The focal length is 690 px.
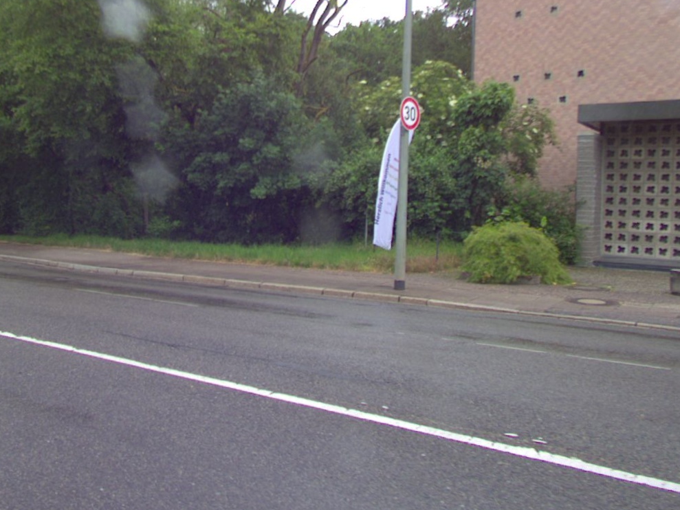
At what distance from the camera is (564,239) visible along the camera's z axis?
1853cm

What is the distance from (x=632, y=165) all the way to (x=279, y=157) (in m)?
9.09

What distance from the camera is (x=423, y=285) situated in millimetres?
13996

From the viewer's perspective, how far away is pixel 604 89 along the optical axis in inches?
890

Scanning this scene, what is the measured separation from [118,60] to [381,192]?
8.45m

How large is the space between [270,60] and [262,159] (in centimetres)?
487

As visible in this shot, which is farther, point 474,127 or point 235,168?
point 235,168

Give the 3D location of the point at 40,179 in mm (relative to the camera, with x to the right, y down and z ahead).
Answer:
(-12069, -2907, 26072)

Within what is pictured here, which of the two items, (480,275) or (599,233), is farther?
(599,233)

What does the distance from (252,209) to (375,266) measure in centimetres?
602

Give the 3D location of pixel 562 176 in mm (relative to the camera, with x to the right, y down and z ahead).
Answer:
(6899, -2491, 23291)

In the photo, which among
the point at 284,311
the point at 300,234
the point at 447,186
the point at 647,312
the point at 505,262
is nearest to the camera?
the point at 284,311

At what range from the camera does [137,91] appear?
2095 centimetres

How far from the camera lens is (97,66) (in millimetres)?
19064

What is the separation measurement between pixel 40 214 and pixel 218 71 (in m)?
11.1

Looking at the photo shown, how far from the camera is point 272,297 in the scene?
1286cm

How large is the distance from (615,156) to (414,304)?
32.0 feet

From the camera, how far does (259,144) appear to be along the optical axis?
1983 cm

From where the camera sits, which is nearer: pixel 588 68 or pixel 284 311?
pixel 284 311

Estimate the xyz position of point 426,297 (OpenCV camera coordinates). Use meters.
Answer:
(1.44, 0.70, 12.51)

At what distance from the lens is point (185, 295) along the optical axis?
12325 millimetres

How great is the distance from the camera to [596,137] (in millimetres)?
18383

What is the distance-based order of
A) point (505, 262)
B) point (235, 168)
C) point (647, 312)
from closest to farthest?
1. point (647, 312)
2. point (505, 262)
3. point (235, 168)
